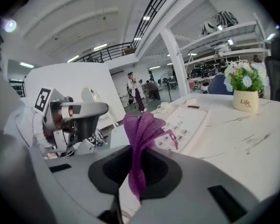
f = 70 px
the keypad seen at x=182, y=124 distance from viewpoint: 174 millimetres.
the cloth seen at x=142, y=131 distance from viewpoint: 86 millimetres.
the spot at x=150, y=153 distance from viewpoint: 73 millimetres.
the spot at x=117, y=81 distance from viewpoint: 4552 millimetres.
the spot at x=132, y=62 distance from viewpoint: 3546 millimetres.
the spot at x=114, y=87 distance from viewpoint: 2211 millimetres.
